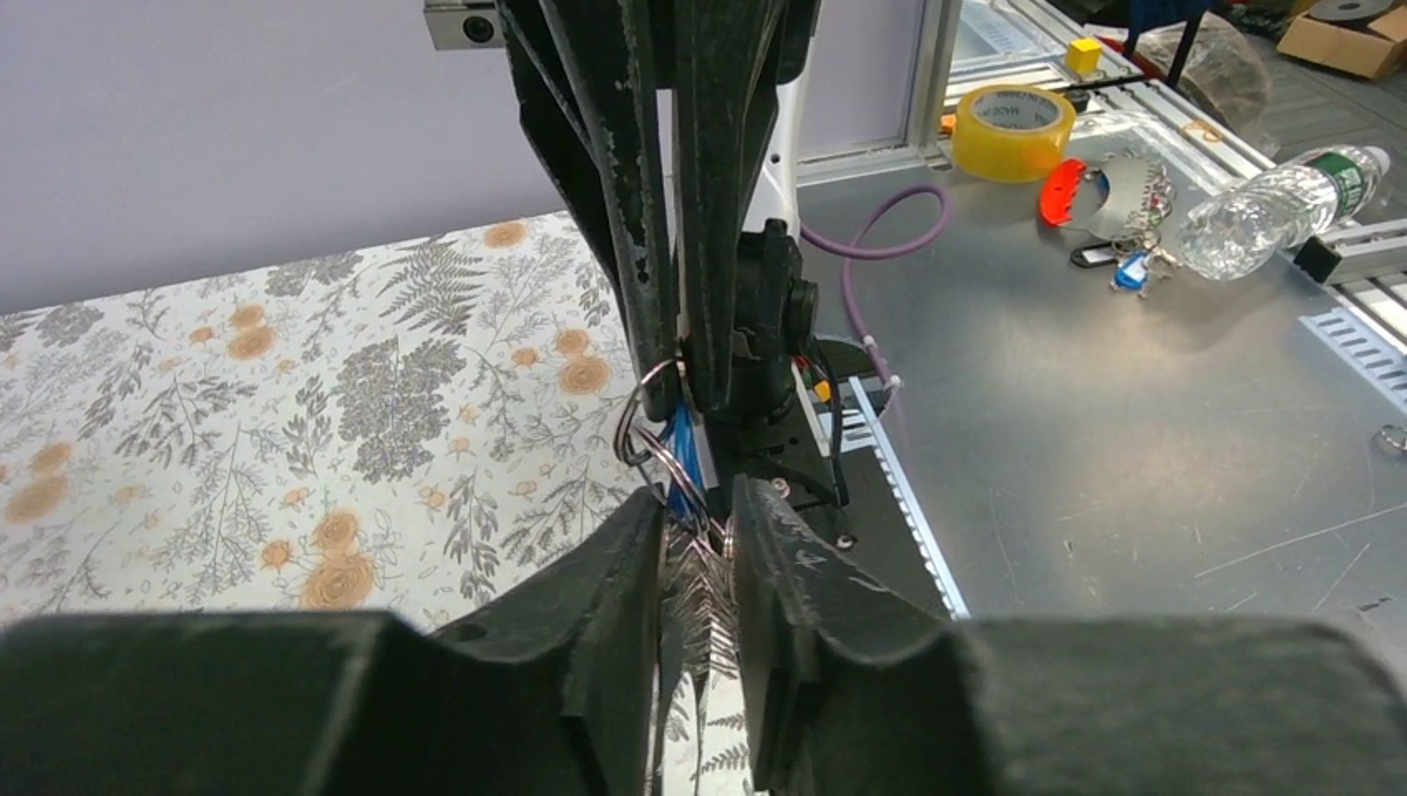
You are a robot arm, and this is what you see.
estimated depth of the yellow tape roll at [1012, 116]: 67.7 cm
the bottle at [1311, 191] range from camera: 54.1 cm
width (the yellow tape roll at [1012, 116]): 9.9 cm
